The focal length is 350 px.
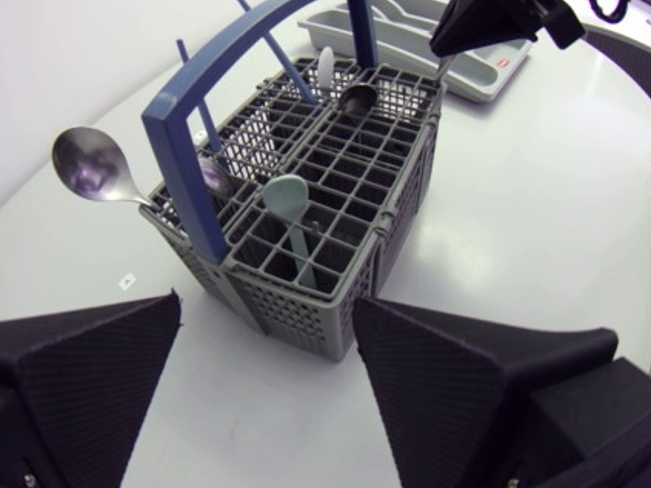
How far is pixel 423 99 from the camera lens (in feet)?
0.819

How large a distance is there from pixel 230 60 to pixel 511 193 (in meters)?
0.322

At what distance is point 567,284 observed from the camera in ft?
0.902

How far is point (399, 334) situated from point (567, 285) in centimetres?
28.9

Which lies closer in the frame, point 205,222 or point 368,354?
point 368,354

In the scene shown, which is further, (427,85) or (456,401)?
(427,85)

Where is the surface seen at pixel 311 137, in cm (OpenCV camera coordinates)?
(-0.8, -7.2, 22.9)

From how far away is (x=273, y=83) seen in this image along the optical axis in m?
0.278

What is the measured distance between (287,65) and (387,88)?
8.4 centimetres

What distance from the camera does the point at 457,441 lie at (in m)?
0.056

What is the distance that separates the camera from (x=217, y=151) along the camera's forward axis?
0.230m

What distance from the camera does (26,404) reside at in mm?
35

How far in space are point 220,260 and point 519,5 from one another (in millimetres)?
236

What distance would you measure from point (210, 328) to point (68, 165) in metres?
0.179

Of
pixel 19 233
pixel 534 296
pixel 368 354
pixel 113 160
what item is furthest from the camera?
pixel 19 233

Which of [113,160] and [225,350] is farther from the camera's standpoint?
[225,350]

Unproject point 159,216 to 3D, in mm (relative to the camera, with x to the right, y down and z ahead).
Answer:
(-106, -17, 206)

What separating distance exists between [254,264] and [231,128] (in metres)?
0.121

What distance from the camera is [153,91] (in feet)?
1.775

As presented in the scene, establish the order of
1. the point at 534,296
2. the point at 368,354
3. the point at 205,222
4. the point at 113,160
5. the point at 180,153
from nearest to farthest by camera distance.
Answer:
the point at 368,354, the point at 180,153, the point at 205,222, the point at 113,160, the point at 534,296

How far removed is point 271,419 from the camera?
239 mm

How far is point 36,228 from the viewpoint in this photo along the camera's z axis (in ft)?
1.226

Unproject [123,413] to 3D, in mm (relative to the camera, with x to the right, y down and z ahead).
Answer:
(-45, 42, 66)
